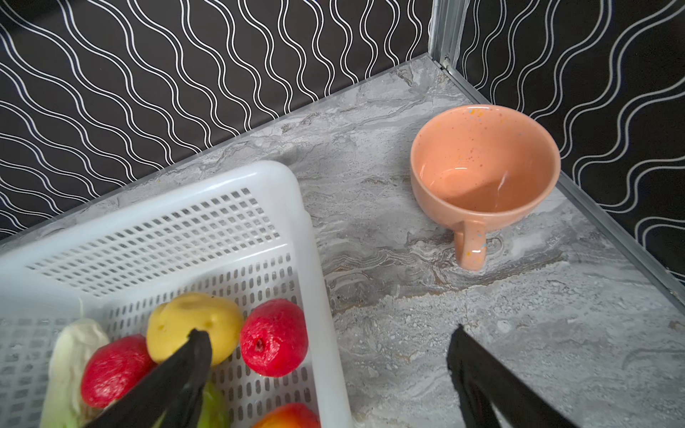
the point at (382, 241) vs the point at (423, 58) closest	the point at (382, 241)
the point at (146, 157) vs the point at (84, 117) closest	the point at (84, 117)
the point at (361, 31) vs the point at (468, 338) closest	the point at (468, 338)
the point at (546, 218) distance to camera	24.9cm
est. distance the point at (382, 241) to the point at (361, 31)	32.9cm
3D distance between the point at (546, 218) and the point at (423, 58)	30.2cm
real distance the point at (468, 338) to the point at (146, 157)	55.2cm
